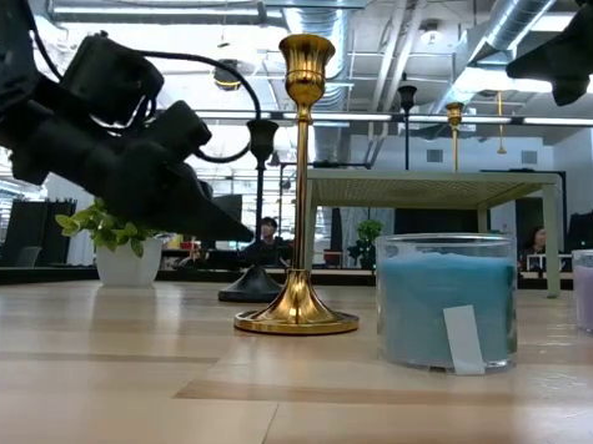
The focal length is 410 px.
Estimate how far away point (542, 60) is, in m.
0.386
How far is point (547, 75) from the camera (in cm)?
39.9
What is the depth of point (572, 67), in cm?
37.4
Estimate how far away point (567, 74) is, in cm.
38.6
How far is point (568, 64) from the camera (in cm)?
37.6
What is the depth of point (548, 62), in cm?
38.3
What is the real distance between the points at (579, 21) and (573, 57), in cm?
3.1
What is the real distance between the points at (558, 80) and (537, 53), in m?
0.039
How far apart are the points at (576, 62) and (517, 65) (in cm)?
4.9
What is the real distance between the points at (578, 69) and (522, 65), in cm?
4.8
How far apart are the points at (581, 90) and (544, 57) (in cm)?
9.0
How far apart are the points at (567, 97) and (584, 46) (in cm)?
8.4
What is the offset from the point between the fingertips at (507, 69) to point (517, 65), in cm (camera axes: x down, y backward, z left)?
-0.1, 0.7, -0.6
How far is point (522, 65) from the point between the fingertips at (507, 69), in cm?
1.4
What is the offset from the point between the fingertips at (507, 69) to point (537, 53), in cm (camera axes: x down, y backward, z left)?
-1.0, 1.5, -2.2
